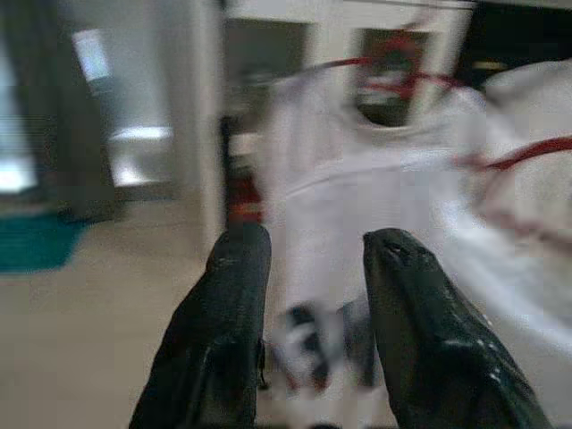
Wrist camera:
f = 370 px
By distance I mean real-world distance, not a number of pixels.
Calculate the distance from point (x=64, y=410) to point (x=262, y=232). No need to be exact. 99cm
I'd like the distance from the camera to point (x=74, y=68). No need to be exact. 102cm
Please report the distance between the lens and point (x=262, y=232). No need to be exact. 9cm
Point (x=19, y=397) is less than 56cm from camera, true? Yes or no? No
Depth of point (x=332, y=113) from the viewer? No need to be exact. 53cm
